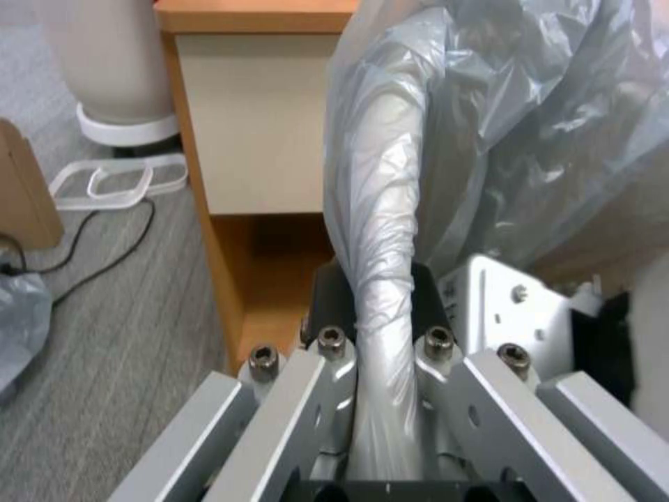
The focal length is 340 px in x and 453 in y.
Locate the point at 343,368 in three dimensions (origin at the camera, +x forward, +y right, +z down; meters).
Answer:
(0.095, 0.002, 0.025)

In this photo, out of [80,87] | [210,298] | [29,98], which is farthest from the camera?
[29,98]

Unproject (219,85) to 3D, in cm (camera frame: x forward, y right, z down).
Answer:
(31.6, -10.8, -11.6)

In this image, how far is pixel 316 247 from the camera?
2.237 ft

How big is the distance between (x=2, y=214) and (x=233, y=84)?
0.730 metres

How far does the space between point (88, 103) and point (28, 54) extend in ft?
3.620

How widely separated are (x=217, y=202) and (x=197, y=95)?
0.092 meters

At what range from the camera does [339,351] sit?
0.321ft

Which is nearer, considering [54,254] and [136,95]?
[54,254]

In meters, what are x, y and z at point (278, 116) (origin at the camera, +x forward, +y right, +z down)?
(0.333, -0.055, -0.099)

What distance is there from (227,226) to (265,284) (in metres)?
0.163

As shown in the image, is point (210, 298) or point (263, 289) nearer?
point (263, 289)

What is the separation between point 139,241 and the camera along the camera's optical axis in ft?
2.579

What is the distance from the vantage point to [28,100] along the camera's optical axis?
1.257 m

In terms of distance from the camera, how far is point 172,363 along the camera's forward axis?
593 mm

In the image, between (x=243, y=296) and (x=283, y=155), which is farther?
(x=243, y=296)

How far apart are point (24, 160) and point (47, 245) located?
0.484ft

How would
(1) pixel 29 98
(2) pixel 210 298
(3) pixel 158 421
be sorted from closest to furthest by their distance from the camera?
(3) pixel 158 421
(2) pixel 210 298
(1) pixel 29 98

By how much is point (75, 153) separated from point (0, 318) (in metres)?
0.640

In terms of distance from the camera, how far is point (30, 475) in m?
0.468

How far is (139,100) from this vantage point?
89.5 cm

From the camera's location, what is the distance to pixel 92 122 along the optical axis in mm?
922

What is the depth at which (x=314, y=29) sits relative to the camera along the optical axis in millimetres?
282
